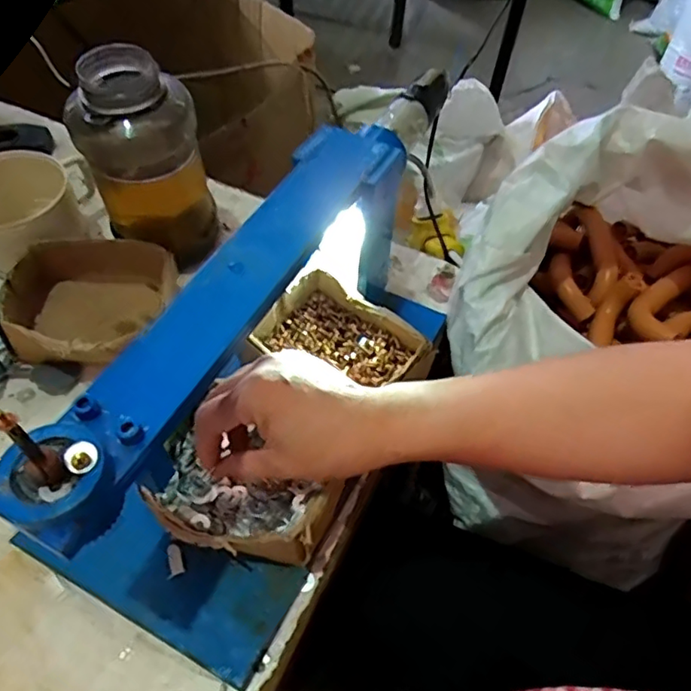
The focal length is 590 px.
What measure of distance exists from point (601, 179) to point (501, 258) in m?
0.14

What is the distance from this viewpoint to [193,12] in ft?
4.04

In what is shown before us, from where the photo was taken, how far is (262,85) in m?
1.32

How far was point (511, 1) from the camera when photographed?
5.742ft

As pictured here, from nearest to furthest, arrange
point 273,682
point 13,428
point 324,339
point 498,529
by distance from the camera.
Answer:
point 13,428, point 273,682, point 324,339, point 498,529

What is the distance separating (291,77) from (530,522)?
87.5 centimetres

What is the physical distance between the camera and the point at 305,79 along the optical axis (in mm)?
1086

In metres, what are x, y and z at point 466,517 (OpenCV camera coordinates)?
(0.139, 0.198, 0.675)

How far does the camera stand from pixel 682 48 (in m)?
1.85

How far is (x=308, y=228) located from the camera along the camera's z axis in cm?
41.9

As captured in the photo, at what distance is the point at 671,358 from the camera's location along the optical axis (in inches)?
13.49

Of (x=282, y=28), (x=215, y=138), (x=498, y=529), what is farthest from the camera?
(x=282, y=28)

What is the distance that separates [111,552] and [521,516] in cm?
42.9

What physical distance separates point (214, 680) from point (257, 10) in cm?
125.0

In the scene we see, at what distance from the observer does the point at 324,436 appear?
0.36 metres

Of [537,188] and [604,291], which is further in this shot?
[604,291]

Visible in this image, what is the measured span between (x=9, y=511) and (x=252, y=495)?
191 millimetres

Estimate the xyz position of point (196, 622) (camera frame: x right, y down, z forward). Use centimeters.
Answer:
(-9.9, 18.6, 39.3)

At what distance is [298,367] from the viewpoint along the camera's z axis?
1.287 feet

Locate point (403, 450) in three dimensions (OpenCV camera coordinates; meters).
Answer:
(0.036, 0.065, 0.363)

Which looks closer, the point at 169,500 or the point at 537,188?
the point at 169,500

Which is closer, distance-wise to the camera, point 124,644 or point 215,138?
point 124,644

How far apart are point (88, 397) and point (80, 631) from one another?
201 mm
